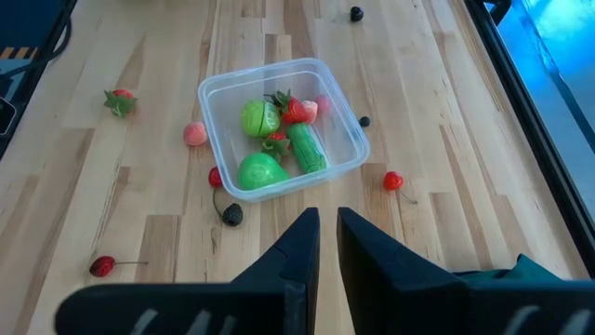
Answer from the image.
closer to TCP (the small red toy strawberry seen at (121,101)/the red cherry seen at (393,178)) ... red cherry
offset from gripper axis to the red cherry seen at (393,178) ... 11.0 cm right, then 9.3 cm down
